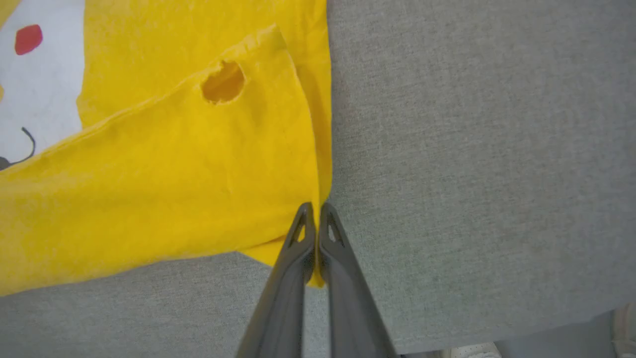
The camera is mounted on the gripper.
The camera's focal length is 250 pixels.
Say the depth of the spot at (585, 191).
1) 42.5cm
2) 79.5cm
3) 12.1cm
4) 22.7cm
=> 3)
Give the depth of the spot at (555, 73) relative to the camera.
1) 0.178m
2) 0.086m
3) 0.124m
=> 3)
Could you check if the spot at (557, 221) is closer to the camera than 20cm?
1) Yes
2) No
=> 1)
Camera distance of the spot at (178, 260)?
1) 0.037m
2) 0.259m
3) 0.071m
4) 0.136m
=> 4)
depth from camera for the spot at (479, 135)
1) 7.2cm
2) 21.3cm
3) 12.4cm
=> 3)
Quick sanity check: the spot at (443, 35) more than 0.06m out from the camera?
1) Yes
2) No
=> 1)
